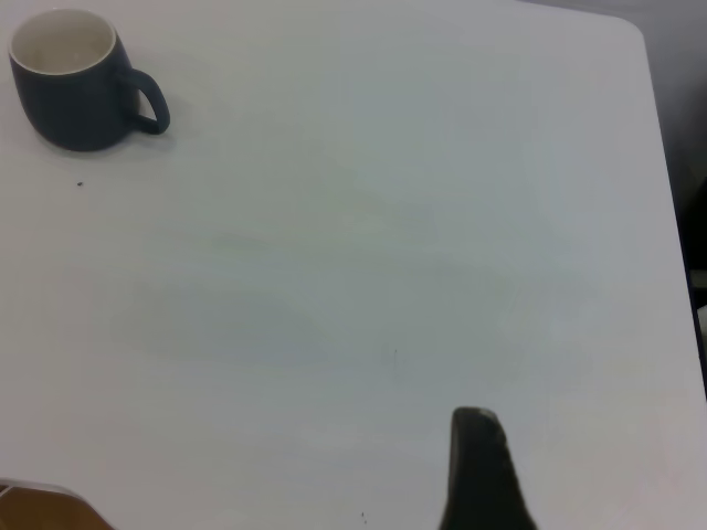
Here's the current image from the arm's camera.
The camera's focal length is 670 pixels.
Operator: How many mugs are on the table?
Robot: There is one mug on the table.
Operator: Would the grey cup at <78, 83> be farther from the viewpoint than pixel <180, 20>? Write 1 for yes and 0 for no.
Robot: 0
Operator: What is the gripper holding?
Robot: Nothing.
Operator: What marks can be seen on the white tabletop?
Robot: The tabletop has a few small dark specks on it.
Operator: What's the camera-distance offset of pixel <612, 195> beyond pixel <474, 377>?
Robot: The range offset of pixel <612, 195> beyond pixel <474, 377> is 3.9 inches.
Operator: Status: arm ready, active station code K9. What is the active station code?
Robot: The active station code is K9.
